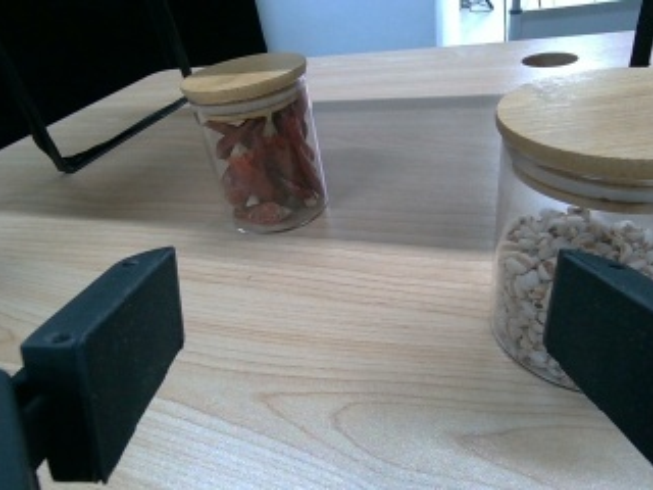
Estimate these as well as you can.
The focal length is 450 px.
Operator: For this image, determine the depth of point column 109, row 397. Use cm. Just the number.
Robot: 6.7
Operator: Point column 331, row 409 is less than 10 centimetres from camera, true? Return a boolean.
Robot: False
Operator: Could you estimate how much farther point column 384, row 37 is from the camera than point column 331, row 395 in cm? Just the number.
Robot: 170.7
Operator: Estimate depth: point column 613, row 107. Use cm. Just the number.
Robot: 12.3
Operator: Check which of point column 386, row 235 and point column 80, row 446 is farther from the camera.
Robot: point column 386, row 235
